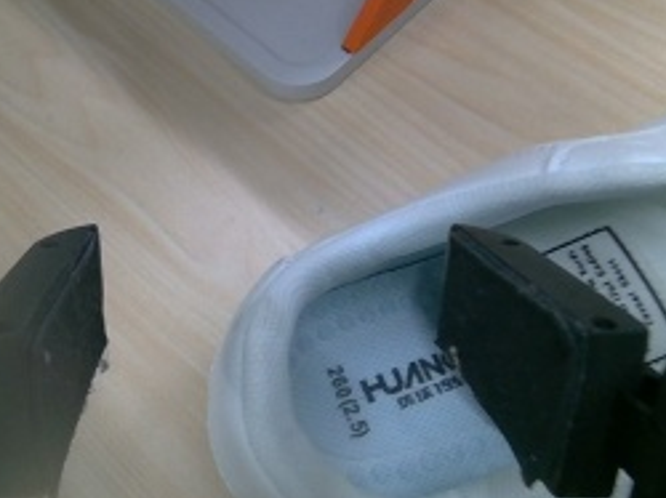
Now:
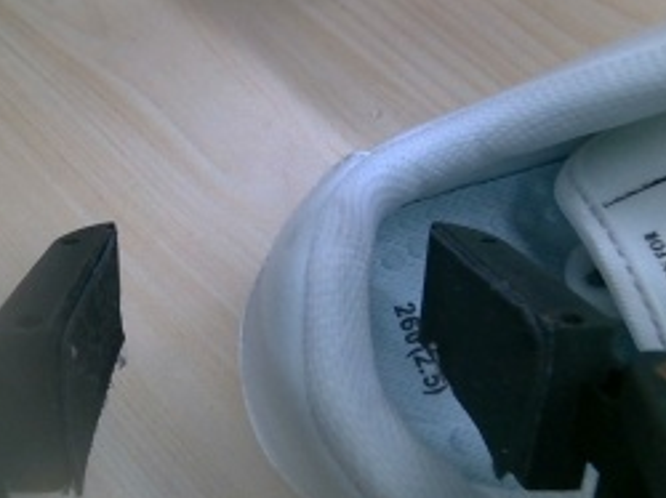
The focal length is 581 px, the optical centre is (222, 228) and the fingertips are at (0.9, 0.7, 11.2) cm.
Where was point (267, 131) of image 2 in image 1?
[231, 226]
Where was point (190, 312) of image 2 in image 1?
[170, 379]
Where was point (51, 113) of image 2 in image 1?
[52, 212]
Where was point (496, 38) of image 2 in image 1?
[411, 149]
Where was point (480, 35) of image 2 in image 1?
[399, 146]
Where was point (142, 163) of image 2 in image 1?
[128, 254]
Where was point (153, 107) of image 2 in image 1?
[136, 207]
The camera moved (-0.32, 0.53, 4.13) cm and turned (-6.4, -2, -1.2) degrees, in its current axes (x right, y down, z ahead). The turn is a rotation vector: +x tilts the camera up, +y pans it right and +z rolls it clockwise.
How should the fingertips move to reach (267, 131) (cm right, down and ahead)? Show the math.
In image 1: (231, 226)
Lens distortion: small
Without the rotation = (231, 226) rotated by (6.4, 2, 1.2) degrees = (252, 161)
Parallax in y = 161 - 131 = 30 px
Pixels from centre = 161 - 228 = -67 px
Depth = (focal length * move down - pixels from centre * move ahead) / parallax = (581 * 0.53 - (-67) * 4.13) / 30 = (307.93 - (-276.71)) / 30 = 584.64 / 30 = 19.5 cm
Right of the camera = (x - centre x) * depth / focal length = (267 - 222) * 19.5 / 581 = 1.5 cm
Down from the camera = (y - centre y) * depth / focal length = (131 - 228) * 19.5 / 581 = -3.3 cm
From the fingertips = (right, down, depth) - fingertips = (1.5, -3.3, 19.5) - (0.9, 0.7, 11.2) = (0.6, -4.0, 8.3) cm
Between the fingers? no
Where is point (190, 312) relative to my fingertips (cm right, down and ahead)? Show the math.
In image 1: (170, 379)
Lens distortion: small
Without the rotation = (170, 379) rotated by (6.4, 2, 1.2) degrees = (189, 310)
Parallax in y = 310 - 312 = -2 px, too small to triangulate
Depth by eye ≈ 18.4 cm
Right of the camera = (x - centre x) * depth / focal length = (190 - 222) * 18.4 / 581 = -1.0 cm
Down from the camera = (y - centre y) * depth / focal length = (312 - 228) * 18.4 / 581 = 2.7 cm
From the fingertips = (right, down, depth) - fingertips = (-1.0, 2.7, 18.4) - (0.9, 0.7, 11.2) = (-1.9, 2.0, 7.2) cm
Between the fingers? no
